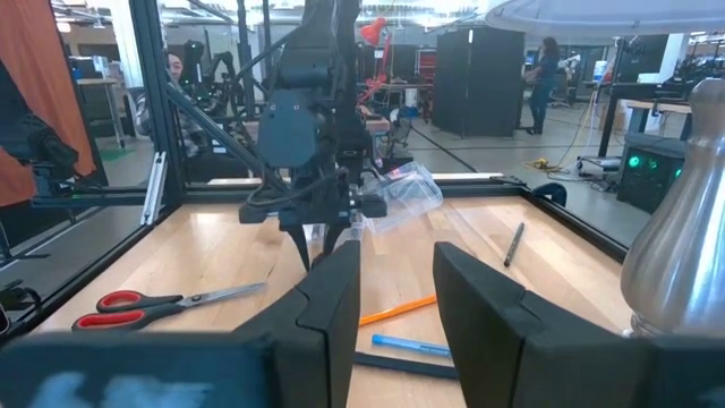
The depth at pixel (595, 207) is 315 centimetres.
Along the viewing axis, pixel (120, 57) lies beyond pixel (201, 255) by 339 centimetres.
Measured point to point, pixel (175, 183) and pixel (120, 57) are 421 centimetres apart.
